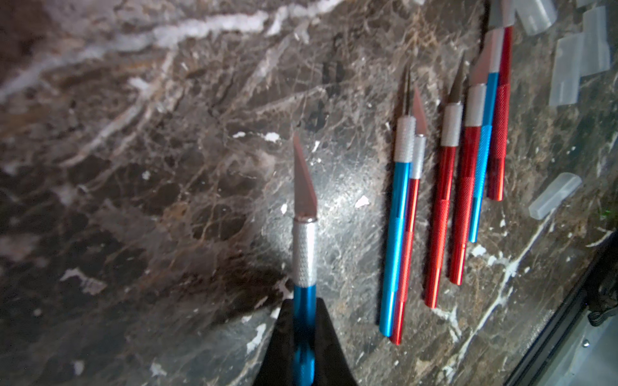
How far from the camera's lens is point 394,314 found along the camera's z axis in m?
0.126

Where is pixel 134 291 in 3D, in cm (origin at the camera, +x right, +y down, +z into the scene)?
(-6.3, 3.7, 8.1)

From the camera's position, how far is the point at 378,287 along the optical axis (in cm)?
12.6

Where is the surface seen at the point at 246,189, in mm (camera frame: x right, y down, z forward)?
(-23, 1, 89)

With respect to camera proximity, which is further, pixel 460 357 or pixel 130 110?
pixel 460 357

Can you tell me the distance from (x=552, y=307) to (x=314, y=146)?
30.4 centimetres

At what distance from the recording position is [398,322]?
0.419 ft

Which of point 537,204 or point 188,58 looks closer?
point 188,58

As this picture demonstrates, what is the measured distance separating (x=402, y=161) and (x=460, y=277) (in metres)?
0.090

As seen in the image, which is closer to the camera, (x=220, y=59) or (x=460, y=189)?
(x=220, y=59)

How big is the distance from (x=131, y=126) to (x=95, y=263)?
4.7cm

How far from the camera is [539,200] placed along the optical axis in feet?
0.552

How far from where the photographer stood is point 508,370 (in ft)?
0.678

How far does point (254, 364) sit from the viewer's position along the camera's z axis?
0.105m

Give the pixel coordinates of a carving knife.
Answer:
[304, 253]

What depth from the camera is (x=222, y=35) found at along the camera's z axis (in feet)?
0.252

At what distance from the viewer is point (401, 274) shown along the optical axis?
0.122 meters

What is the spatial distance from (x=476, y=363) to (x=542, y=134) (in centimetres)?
18.0
